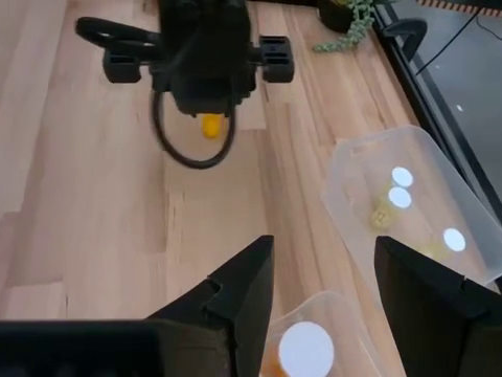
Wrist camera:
Projected onto the approach axis, the distance from the fingertips to the white cap near column 306, row 346 comes to 11.3 centimeters.
Seen from the hand camera, aiming at the white cap near column 306, row 346 calls for a shift down.
